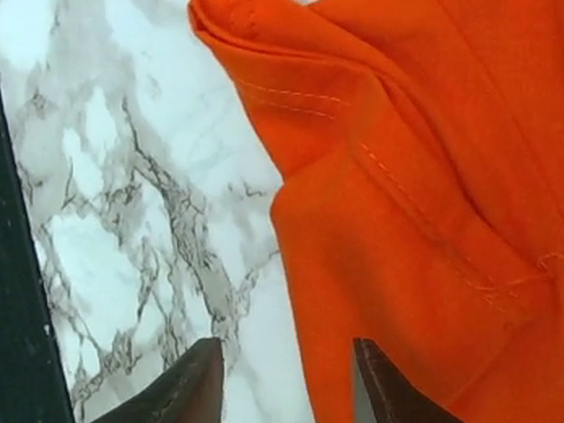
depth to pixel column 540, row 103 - 171 mm.
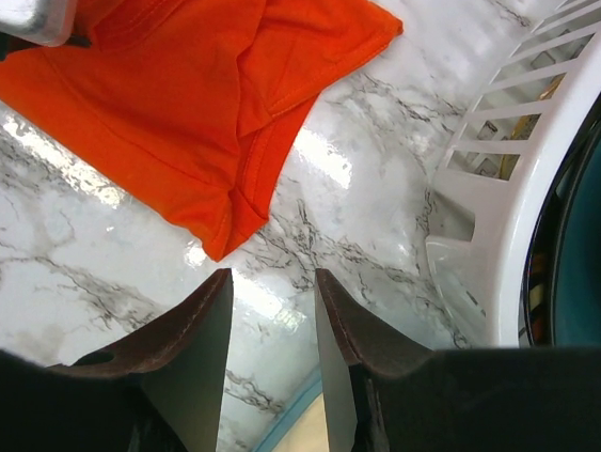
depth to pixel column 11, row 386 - 38 mm.
